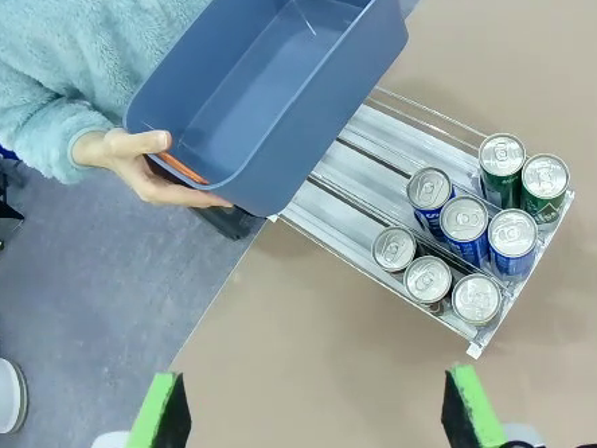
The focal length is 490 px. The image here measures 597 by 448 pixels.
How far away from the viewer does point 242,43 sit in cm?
56.7

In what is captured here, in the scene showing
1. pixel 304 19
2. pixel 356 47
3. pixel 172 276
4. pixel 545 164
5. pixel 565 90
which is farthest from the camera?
pixel 172 276

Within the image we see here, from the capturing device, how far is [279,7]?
0.57m

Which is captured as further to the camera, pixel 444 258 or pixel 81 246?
pixel 81 246

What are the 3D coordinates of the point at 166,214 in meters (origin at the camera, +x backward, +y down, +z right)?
(-2.017, -0.041, -0.565)

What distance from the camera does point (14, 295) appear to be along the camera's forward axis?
228.8 cm

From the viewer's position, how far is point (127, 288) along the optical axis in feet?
6.49

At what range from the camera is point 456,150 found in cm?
65.5

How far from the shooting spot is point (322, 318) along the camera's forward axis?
66.8 centimetres

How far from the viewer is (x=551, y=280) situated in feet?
1.82

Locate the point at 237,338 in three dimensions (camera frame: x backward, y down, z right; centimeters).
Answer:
(-71.2, 17.2, -9.3)

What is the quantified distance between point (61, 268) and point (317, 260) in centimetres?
191.7

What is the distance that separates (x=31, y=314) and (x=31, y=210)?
60.6 cm

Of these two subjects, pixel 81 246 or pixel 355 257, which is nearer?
pixel 355 257

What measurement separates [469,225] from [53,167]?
50.1cm

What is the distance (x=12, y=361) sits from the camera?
2147 mm

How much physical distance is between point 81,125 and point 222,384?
0.42 m

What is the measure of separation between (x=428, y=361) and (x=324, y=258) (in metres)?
0.21

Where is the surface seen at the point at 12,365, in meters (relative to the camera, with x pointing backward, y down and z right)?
(-2.075, 0.702, -1.443)

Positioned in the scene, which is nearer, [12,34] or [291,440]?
[12,34]

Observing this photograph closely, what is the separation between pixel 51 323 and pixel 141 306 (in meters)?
0.59

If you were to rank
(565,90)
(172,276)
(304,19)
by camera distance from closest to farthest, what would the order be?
(304,19) → (565,90) → (172,276)

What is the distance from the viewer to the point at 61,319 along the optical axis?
2.09 meters
